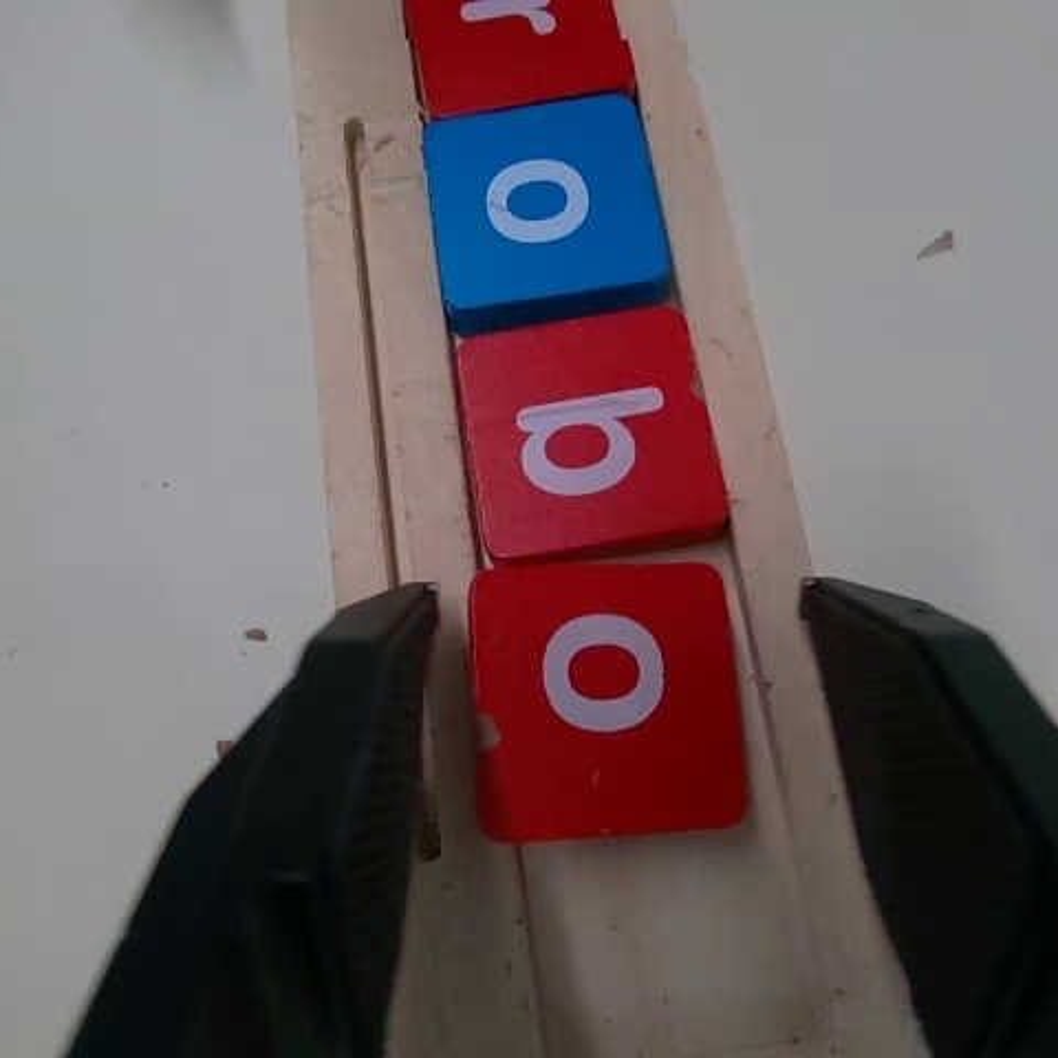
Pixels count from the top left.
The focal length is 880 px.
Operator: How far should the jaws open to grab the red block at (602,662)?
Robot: 2.9 centimetres.
